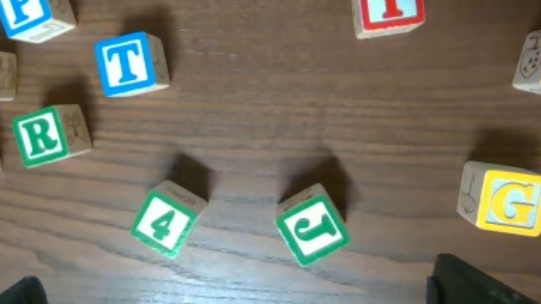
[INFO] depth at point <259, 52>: 10.4 inches.
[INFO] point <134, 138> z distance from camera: 10.8 inches.
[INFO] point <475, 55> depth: 10.2 inches.
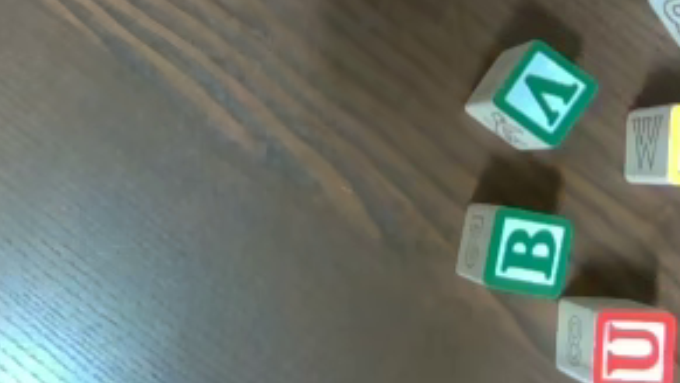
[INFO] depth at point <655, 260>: 13.5 inches.
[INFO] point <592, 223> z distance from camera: 13.3 inches.
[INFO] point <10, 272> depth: 11.6 inches.
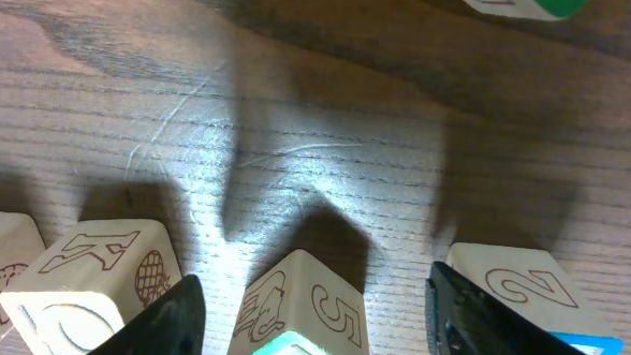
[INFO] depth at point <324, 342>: 3.5 inches.
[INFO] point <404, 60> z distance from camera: 3.2 inches.
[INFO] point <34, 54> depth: 3.4 inches.
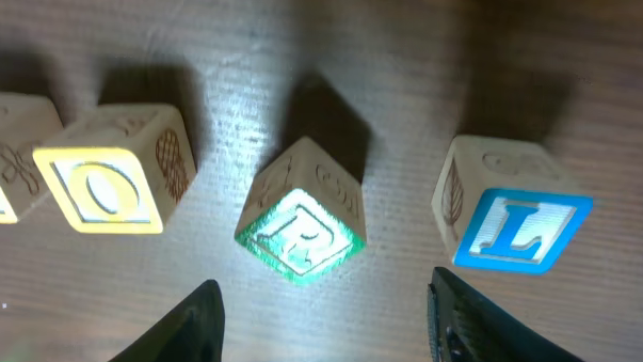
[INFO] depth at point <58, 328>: 7.6 inches.
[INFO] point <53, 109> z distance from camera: 4.5 inches.
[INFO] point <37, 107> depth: 4.3 inches.
